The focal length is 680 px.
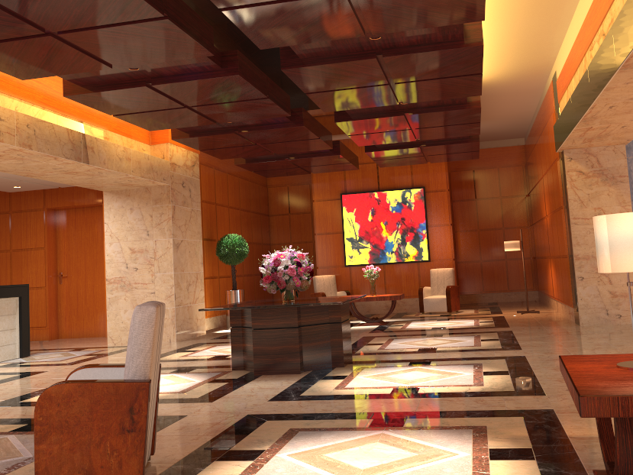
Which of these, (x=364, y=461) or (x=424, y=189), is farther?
(x=424, y=189)

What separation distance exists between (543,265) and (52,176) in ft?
33.1

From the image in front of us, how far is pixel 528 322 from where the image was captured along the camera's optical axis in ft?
37.4

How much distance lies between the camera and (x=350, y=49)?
7.01m

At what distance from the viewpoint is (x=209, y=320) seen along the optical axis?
14.3 m

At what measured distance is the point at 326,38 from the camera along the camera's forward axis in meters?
6.37

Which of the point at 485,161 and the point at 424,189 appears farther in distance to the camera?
the point at 485,161

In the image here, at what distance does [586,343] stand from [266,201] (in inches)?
454

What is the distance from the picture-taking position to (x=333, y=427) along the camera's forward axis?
4766mm

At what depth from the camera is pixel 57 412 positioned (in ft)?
11.5

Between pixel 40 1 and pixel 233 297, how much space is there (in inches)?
363

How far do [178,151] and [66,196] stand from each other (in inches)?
122

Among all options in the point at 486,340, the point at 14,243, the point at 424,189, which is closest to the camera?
the point at 486,340

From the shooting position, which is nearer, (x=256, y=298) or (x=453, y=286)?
(x=453, y=286)

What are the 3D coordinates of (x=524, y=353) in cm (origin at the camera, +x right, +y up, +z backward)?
(239, -133, -780)

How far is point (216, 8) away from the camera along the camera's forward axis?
7705mm

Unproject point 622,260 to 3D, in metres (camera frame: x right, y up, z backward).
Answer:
(1.44, -0.11, -3.16)

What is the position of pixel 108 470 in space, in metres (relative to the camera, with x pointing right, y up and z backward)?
(-1.05, -1.18, -3.51)

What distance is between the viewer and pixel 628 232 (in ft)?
10.3

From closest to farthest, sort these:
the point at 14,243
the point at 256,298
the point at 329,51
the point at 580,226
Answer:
the point at 329,51
the point at 580,226
the point at 14,243
the point at 256,298

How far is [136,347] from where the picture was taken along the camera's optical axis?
12.0 ft

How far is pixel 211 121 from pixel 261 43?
3.29m

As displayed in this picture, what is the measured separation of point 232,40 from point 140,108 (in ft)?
4.92
